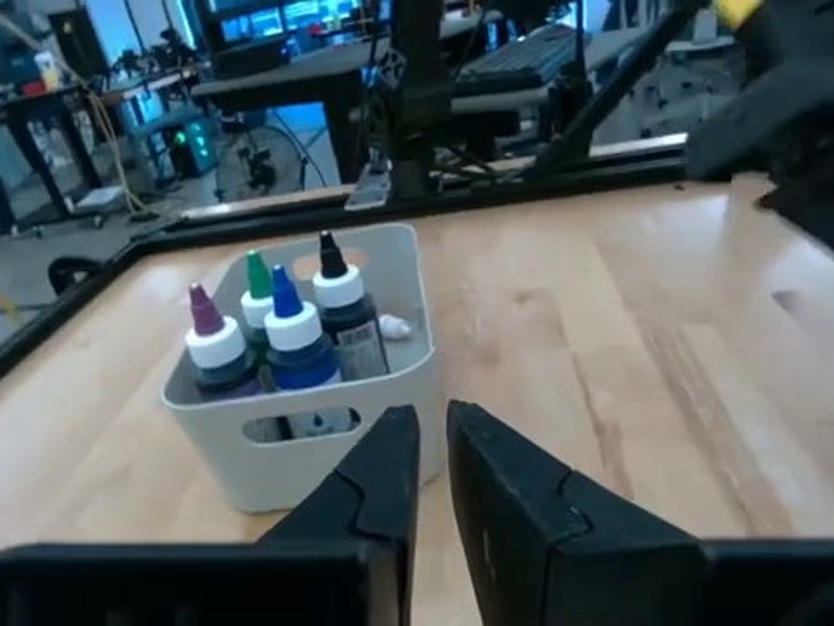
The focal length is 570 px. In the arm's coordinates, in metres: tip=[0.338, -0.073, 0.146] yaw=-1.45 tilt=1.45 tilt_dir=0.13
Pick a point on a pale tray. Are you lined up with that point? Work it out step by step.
Pale tray: at (270, 466)
Spot straight below the gripper: below the picture
Gap right in the picture ≈ -0.082 m
Gap up in the picture ≈ 0.133 m
Picture right, in the arm's axes = (cos(yaw), sin(yaw)) = (cos(-1.45), sin(-1.45)) = (0.121, -0.993)
Picture up, in the arm's axes = (-sin(yaw), cos(yaw)) = (0.993, 0.121)
Move = gap right · picture right + gap up · picture up = -0.082 · (0.121, -0.993) + 0.133 · (0.993, 0.121) = (0.122, 0.098) m
Goal = tip + move = (0.338, -0.073) + (0.122, 0.098) = (0.460, 0.025) m
Length of the move = √(0.122² + 0.098²) = 0.156 m
Lined up (within 0.02 m)? 0.156 ≥ 0.02, so no
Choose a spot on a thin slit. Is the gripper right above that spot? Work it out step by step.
Thin slit: at (329, 423)
Spot straight below the gripper: below the picture
Gap right in the picture ≈ -0.051 m
Gap up in the picture ≈ 0.152 m
Picture right, in the arm's axes = (cos(yaw), sin(yaw)) = (cos(-1.45), sin(-1.45)) = (0.121, -0.993)
Picture up, in the arm's axes = (-sin(yaw), cos(yaw)) = (0.993, 0.121)
Move = gap right · picture right + gap up · picture up = -0.051 · (0.121, -0.993) + 0.152 · (0.993, 0.121) = (0.145, 0.069) m
Goal = tip + move = (0.338, -0.073) + (0.145, 0.069) = (0.483, -0.004) m
Length of the move = √(0.145² + 0.069²) = 0.161 m
Lined up (within 0.02 m)? 0.161 ≥ 0.02, so no
